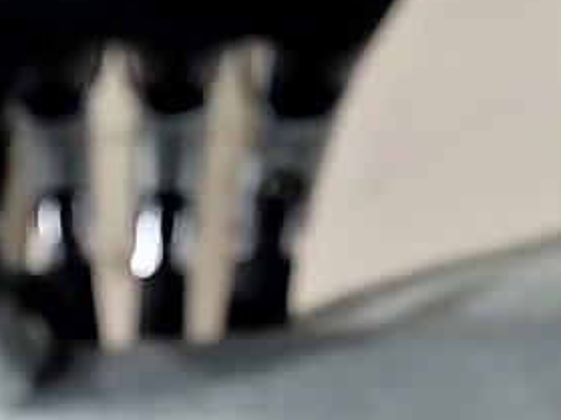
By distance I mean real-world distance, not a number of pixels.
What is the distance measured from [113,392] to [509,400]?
64 millimetres

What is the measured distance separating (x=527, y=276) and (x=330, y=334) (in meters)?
0.035

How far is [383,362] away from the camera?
4.31 inches

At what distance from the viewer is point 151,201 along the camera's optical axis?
0.119 meters

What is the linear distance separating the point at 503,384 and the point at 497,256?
30mm

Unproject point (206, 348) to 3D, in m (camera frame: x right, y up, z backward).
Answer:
(-0.012, -0.024, -0.111)

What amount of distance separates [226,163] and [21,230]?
4.3cm

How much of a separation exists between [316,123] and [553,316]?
0.049 metres

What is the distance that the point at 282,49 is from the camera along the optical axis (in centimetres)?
9.4

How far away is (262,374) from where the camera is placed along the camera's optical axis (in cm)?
10.8

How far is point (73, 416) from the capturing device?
10.4cm

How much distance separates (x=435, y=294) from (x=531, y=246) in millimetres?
24

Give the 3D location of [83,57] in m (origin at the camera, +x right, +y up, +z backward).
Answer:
(-0.030, 0.024, -0.100)

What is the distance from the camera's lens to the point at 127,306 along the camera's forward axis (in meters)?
0.129

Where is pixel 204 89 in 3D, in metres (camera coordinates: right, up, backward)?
(-0.012, 0.019, -0.106)

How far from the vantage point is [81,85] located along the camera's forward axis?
105mm

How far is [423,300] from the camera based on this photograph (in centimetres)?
12.1

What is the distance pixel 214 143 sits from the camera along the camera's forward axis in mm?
122
